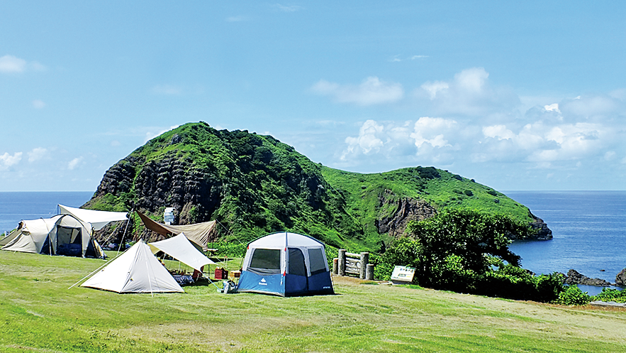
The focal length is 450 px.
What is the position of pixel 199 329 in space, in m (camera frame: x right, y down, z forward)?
(-2.99, 4.04, 11.82)

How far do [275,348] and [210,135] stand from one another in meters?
66.4

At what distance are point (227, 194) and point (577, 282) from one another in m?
46.2

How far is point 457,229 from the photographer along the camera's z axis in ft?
77.9

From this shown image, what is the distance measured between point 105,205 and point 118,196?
2737mm

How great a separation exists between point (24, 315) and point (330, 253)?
24.6 m

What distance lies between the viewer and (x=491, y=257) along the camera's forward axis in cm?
2328

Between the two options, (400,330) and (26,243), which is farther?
(26,243)

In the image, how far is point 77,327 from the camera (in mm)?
10945

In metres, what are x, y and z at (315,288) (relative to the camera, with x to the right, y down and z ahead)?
(0.09, 4.68, 18.84)

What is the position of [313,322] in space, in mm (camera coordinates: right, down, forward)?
(21, 4388, 13477)

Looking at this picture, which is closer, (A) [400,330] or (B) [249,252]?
(A) [400,330]

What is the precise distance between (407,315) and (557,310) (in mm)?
7038

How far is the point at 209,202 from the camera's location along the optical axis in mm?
55938

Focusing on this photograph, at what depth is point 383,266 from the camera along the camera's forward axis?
27031 millimetres

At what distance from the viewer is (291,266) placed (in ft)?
60.6

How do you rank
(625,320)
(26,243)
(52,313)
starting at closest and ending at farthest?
(52,313) < (625,320) < (26,243)

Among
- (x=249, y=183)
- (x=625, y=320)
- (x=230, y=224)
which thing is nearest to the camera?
(x=625, y=320)

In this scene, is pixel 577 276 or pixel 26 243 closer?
pixel 26 243

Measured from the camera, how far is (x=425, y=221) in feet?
80.6

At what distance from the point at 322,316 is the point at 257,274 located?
16.3ft

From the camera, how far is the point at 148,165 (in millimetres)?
59406

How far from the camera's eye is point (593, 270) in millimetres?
70625
